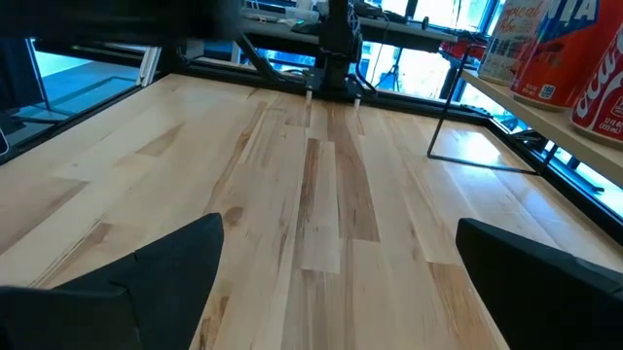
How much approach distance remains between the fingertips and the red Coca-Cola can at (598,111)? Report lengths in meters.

0.146 meters

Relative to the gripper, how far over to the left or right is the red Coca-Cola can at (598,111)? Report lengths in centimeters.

right 20.4 centimeters

